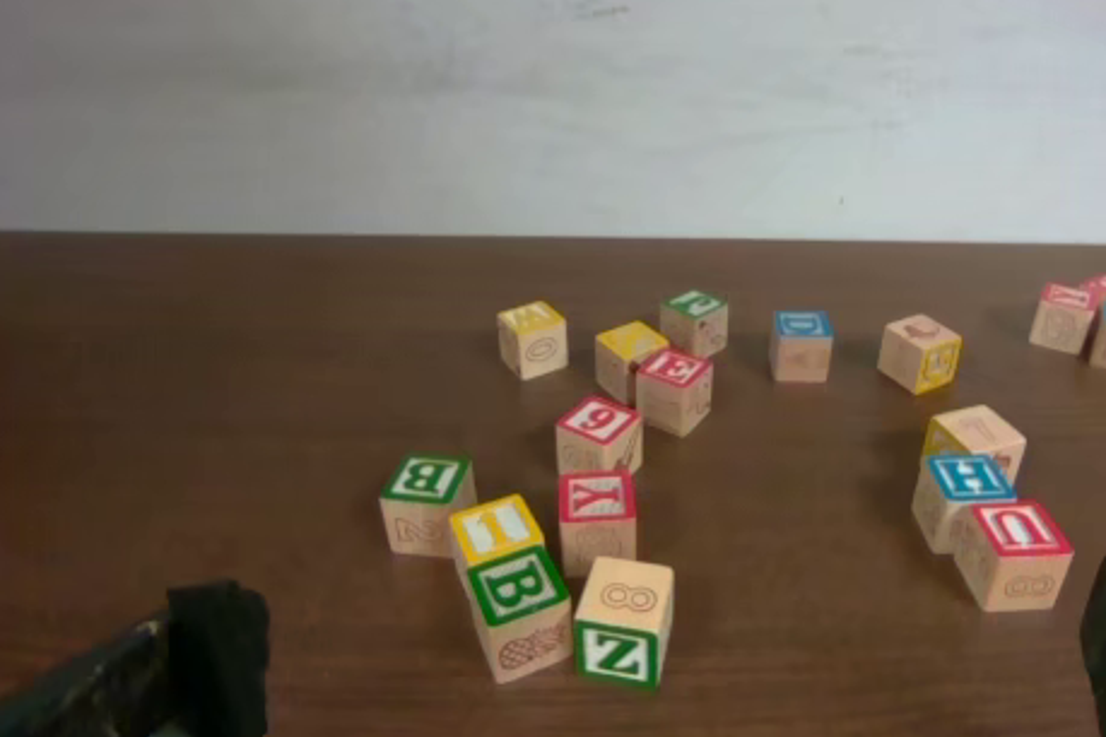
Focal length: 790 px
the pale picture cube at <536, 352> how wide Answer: 0.038 m
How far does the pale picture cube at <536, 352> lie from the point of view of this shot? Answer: 0.447 m
